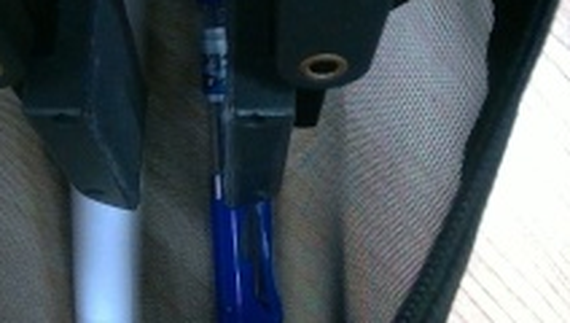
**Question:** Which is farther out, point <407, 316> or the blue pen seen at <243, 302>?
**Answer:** The blue pen seen at <243, 302>.

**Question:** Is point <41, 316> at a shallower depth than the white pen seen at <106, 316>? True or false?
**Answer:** False.

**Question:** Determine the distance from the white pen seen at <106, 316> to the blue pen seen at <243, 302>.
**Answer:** 28mm.

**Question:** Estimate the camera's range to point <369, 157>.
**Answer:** 145mm.

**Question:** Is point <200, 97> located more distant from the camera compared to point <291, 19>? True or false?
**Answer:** True.

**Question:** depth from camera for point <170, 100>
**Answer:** 125mm.

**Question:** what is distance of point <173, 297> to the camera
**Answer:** 143mm.

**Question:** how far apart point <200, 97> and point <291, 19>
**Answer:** 68mm.

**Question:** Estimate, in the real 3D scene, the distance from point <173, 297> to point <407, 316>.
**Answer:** 92mm.

